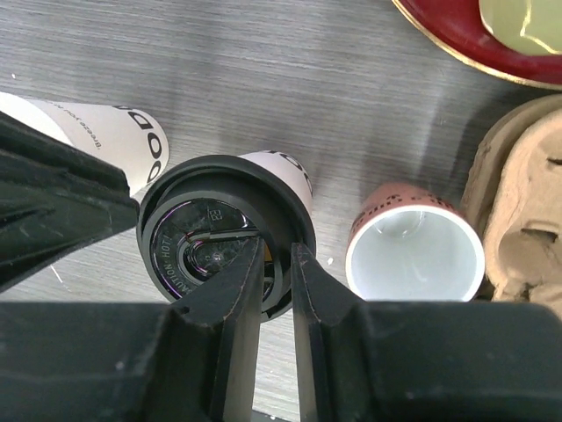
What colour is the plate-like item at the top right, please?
Dark red with a gold rim
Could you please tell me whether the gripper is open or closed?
The gripper looks at least partly open, with a gap between the dark finger on the left and the dark parts at the bottom.
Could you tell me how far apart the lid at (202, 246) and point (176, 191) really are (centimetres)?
~2.7 cm
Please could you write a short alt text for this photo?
Dark gripper parts surround a lidded paper cup on a grey wood-grain surface, with other cups, a moulded carrier and a plate nearby.
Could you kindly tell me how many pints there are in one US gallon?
Eight pints
